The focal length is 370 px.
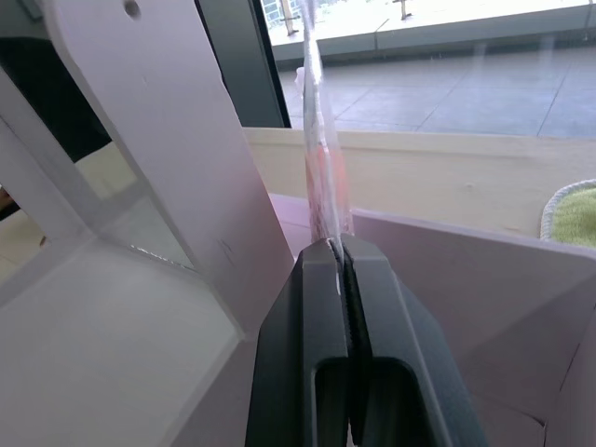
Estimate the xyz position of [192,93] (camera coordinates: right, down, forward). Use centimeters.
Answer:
(-2.9, -3.4, 9.8)

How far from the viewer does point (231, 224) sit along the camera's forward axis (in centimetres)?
11.2

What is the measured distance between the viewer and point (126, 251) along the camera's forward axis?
8.50 inches

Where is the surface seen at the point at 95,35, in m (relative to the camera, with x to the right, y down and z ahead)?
(-0.043, -0.039, 0.077)

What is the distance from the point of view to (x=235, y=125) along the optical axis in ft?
0.360

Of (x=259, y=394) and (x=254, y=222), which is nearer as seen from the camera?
(x=259, y=394)

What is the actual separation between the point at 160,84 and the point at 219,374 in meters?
0.097

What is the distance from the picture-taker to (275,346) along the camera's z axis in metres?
0.064

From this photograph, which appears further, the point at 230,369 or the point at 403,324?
the point at 230,369

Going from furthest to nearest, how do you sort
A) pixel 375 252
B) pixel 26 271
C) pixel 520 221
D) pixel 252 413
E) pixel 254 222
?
pixel 520 221 → pixel 26 271 → pixel 254 222 → pixel 375 252 → pixel 252 413

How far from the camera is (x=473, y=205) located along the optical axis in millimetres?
333

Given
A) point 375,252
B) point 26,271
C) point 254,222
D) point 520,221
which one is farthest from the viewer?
point 520,221

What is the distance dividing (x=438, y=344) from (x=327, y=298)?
21 millimetres

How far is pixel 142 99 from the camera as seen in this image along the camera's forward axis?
8.7cm

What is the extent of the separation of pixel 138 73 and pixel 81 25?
0.047 ft

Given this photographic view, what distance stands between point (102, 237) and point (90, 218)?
0.017 metres

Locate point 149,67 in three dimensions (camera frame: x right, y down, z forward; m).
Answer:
(-0.036, -0.037, 0.088)

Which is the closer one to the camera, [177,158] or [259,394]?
[259,394]

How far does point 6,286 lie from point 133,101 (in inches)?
7.63

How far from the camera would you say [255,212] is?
4.66 inches

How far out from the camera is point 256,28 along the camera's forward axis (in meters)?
0.848

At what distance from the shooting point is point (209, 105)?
10.3 centimetres
